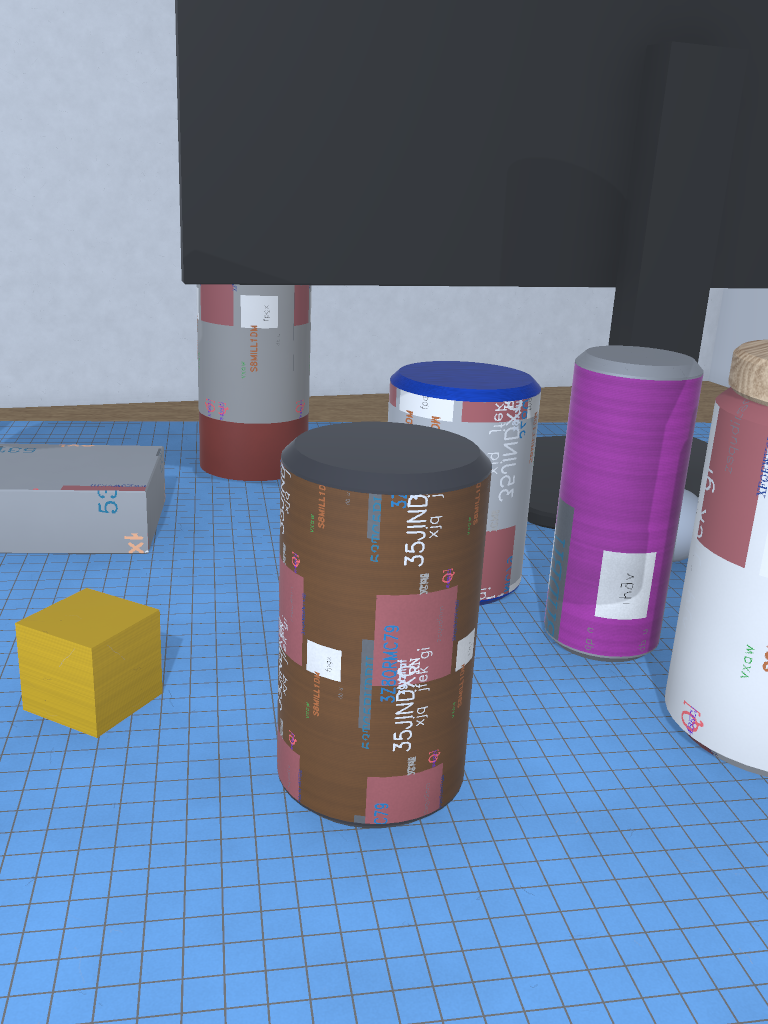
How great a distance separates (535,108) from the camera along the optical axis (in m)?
0.567

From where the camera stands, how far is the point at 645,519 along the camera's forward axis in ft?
1.312

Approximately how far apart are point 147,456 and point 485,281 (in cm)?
23.3

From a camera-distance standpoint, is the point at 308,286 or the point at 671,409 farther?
the point at 308,286

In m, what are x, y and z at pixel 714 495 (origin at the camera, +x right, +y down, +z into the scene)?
(0.118, -0.006, 0.340)

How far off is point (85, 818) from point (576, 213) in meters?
0.463

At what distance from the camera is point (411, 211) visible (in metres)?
0.563

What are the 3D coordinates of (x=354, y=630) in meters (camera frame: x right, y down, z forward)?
(-0.009, 0.035, 0.284)

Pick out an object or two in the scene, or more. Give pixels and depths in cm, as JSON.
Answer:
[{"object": "can", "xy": [378, 618], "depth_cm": 28.1}]

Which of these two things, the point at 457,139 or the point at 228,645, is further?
the point at 457,139

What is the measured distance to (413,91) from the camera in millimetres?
540

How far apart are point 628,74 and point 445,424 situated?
11.51 inches

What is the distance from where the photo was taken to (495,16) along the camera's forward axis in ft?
1.776

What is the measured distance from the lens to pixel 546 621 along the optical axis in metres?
0.443

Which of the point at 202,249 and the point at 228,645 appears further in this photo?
the point at 202,249

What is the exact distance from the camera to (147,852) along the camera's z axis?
296mm

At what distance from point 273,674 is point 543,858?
5.73 inches

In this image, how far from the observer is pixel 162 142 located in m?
3.374
